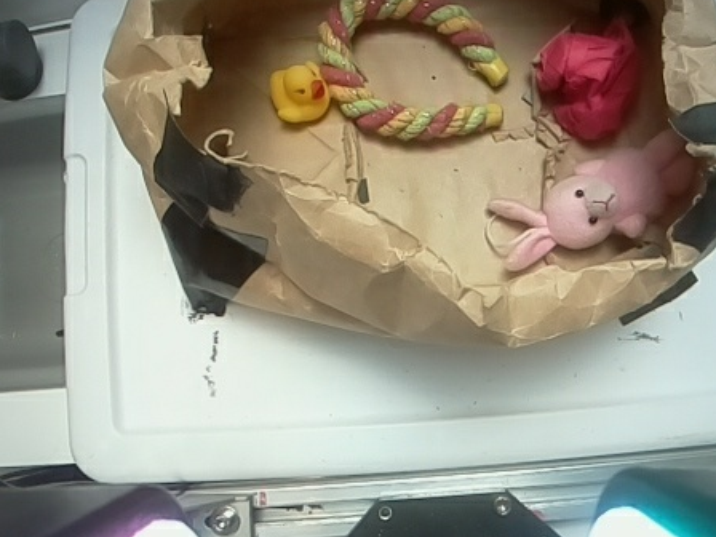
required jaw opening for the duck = 1.2 inches.
